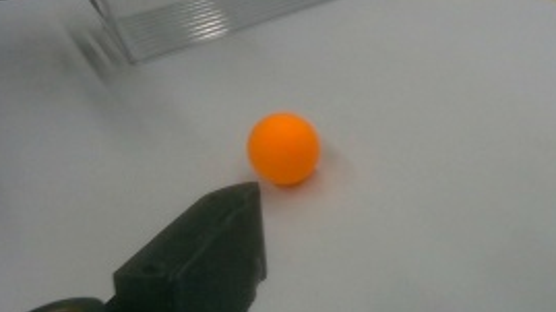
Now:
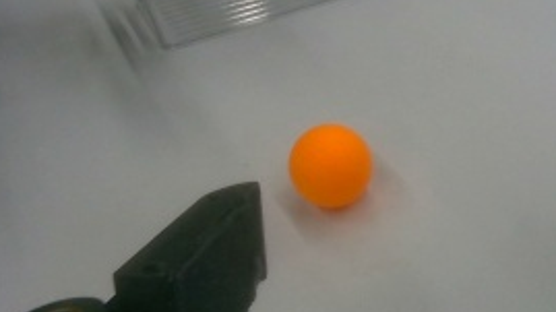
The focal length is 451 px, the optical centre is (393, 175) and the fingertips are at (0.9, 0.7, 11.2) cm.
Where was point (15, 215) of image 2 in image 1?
[8, 213]
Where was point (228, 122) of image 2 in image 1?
[195, 123]
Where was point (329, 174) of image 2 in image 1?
[284, 155]
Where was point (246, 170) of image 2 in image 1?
[216, 161]
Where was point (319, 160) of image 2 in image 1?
[273, 144]
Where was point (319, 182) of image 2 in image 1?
[275, 164]
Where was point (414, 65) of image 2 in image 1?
[362, 67]
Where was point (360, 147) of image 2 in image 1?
[310, 132]
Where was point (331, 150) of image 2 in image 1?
[284, 135]
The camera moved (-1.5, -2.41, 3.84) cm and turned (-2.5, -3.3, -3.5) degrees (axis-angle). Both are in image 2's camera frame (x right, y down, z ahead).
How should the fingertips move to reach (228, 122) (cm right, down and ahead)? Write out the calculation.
Match in image 1: (195, 123)
Lens distortion: small
Without the rotation = (195, 123) rotated by (2.5, 3.3, 3.5) degrees = (228, 93)
Parallax in y = 93 − 122 = -29 px
Pixels from centre = 93 − 175 = -82 px
Depth = (focal length × move down − pixels from centre × move ahead) / parallax = (451 × (-2.41) − (-82) × 3.84) / (-29) = (-1086.91 − (-314.88)) / (-29) = -772.03 / (-29) = 26.6 cm
Right of the camera = (x − centre x) × depth / focal length = (228 − 393) × 26.6 / 451 = -9.7 cm
Down from the camera = (y − centre y) × depth / focal length = (122 − 175) × 26.6 / 451 = -3.1 cm
From the fingertips = (right, down, depth) − fingertips = (-9.7, -3.1, 26.6) − (0.9, 0.7, 11.2) = (-10.6, -3.8, 15.4) cm
Between the fingers? no
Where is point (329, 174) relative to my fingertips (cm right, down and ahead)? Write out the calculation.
Match in image 1: (284, 155)
Lens distortion: small
Without the rotation = (284, 155) rotated by (2.5, 3.3, 3.5) degrees = (313, 130)
Parallax in y = 130 − 174 = -44 px
Pixels from centre = 130 − 175 = -45 px
Depth = (focal length × move down − pixels from centre × move ahead) / parallax = (451 × (-2.41) − (-45) × 3.84) / (-44) = (-1086.91 − (-172.8)) / (-44) = -914.11 / (-44) = 20.8 cm
Right of the camera = (x − centre x) × depth / focal length = (329 − 393) × 20.8 / 451 = -3.0 cm
Down from the camera = (y − centre y) × depth / focal length = (174 − 175) × 20.8 / 451 = 0.0 cm
From the fingertips = (right, down, depth) − fingertips = (-3.0, 0.0, 20.8) − (0.9, 0.7, 11.2) = (-3.9, -0.7, 9.6) cm
Between the fingers? no
